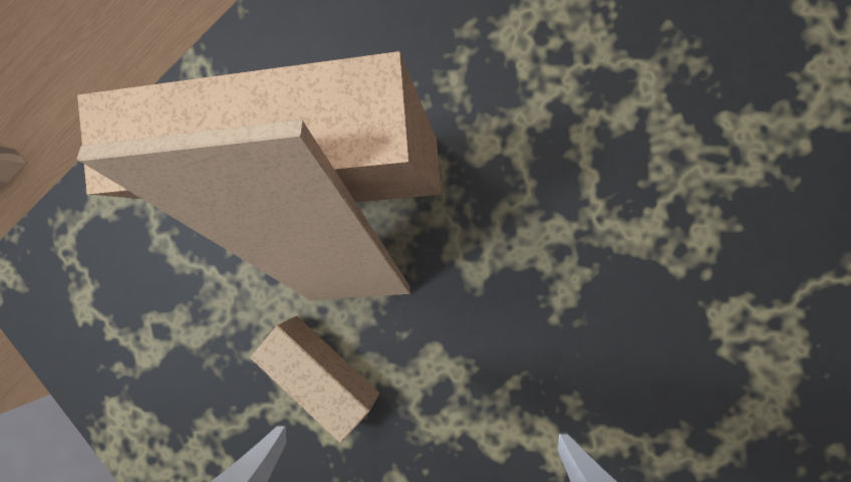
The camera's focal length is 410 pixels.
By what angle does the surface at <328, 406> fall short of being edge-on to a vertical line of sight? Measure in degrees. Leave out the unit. 90
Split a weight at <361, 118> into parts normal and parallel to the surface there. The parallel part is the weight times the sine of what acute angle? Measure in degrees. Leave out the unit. 0
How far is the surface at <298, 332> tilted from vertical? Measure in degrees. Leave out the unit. 0
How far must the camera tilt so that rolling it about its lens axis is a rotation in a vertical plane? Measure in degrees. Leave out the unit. 83
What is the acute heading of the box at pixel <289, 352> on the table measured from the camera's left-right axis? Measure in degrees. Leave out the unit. 41
